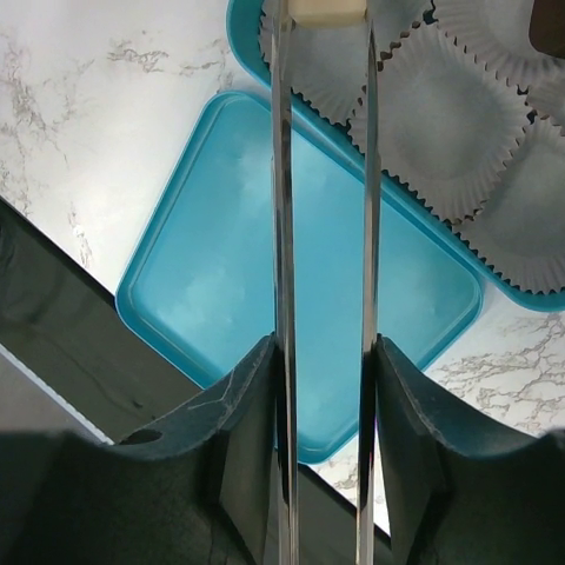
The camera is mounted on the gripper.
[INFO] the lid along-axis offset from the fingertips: 4.6 in
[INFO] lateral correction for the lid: Left
